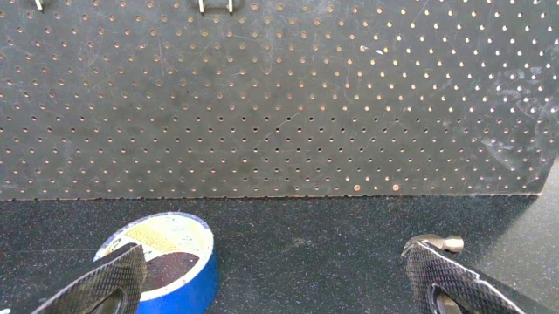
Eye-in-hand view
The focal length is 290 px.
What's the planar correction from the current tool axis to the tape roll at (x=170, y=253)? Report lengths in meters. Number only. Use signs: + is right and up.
[-0.110, -0.145]
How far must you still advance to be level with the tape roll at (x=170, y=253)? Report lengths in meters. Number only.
0.132
